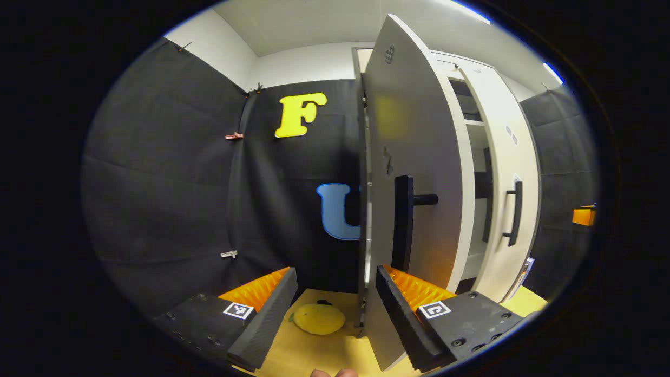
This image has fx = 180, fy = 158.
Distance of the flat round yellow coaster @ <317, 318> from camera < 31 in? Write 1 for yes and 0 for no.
1
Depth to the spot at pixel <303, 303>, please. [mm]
I'd say 691 mm.
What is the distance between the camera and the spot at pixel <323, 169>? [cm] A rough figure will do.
Roughly 86 cm.
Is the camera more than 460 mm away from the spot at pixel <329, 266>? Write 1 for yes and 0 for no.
1
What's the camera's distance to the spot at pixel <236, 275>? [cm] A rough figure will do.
73 cm.
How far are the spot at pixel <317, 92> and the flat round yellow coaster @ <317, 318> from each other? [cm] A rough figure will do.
129 cm
